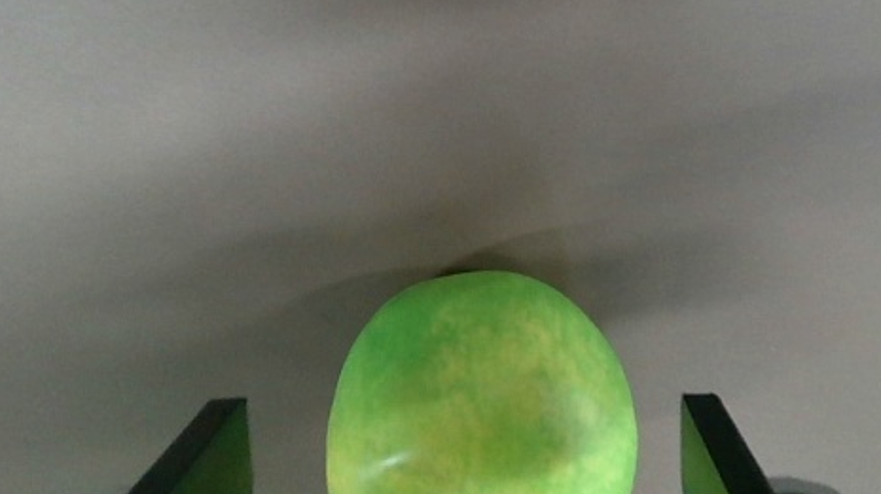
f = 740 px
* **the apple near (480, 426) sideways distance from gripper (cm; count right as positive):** +0.3
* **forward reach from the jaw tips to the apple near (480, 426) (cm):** 0.5
